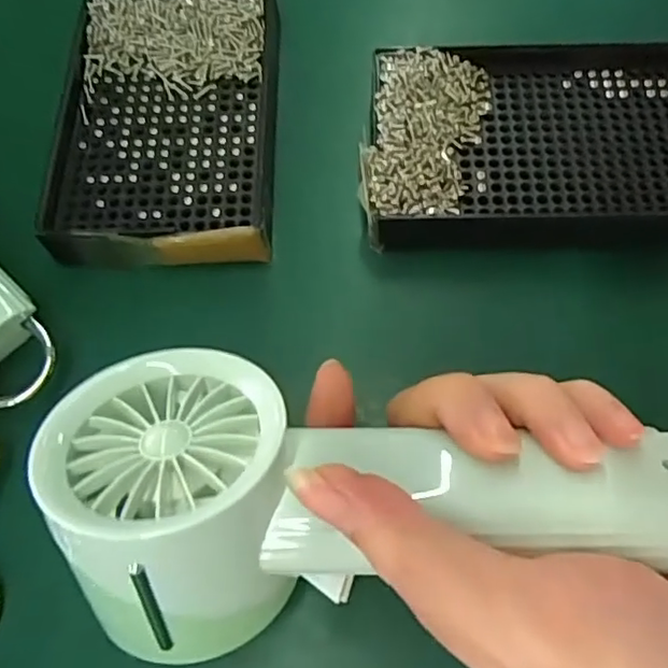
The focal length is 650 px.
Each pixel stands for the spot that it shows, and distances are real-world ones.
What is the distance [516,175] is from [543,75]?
0.057 meters

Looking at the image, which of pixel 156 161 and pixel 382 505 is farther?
pixel 156 161

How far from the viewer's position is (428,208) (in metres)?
0.253

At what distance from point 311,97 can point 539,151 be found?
51.2cm

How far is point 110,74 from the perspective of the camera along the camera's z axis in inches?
11.65

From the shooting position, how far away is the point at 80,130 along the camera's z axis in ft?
0.938

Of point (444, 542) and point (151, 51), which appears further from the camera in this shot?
point (151, 51)

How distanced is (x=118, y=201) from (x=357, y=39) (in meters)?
0.512

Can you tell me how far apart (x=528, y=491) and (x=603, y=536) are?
0.021m

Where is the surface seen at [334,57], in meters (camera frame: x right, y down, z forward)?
(0.000, -0.306, 0.702)

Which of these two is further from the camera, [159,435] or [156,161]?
[156,161]

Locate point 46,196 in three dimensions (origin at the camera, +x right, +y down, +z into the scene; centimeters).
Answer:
(-11.8, -5.7, 27.2)

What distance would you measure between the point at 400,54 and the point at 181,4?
10.7 centimetres

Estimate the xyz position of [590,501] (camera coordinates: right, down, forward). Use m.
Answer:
(0.068, 0.044, 0.170)

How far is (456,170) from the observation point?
264mm

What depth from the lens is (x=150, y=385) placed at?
0.196 meters

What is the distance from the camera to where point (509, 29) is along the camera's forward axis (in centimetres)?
69.7

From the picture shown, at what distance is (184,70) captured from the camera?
0.957 feet

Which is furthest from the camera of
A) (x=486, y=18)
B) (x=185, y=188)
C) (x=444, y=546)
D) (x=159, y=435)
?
(x=486, y=18)

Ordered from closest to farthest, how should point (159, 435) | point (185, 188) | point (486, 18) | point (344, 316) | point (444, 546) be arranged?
point (444, 546) < point (159, 435) < point (185, 188) < point (486, 18) < point (344, 316)

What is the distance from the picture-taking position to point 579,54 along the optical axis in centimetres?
27.9

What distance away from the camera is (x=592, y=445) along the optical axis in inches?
6.77
